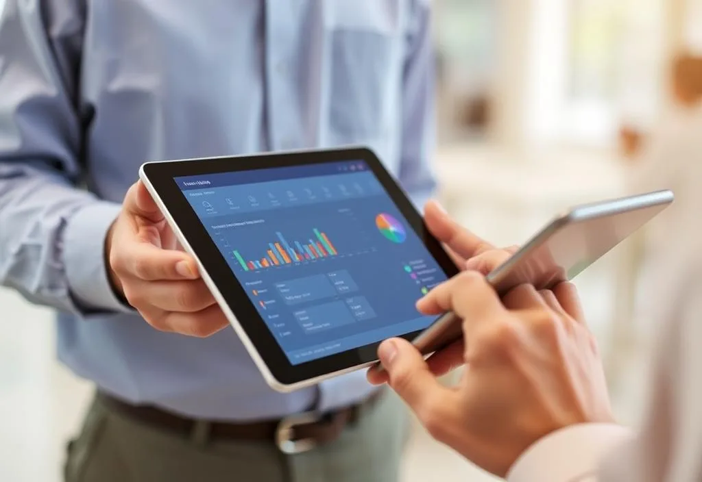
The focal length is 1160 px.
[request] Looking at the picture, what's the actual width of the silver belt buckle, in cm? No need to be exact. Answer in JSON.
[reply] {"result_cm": 4}
